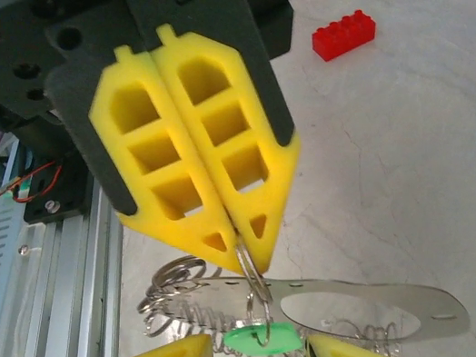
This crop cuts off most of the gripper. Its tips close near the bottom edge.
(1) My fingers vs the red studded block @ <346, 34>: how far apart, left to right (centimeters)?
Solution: right 9.9 centimeters
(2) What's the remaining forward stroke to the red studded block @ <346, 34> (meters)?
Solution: 0.369 meters
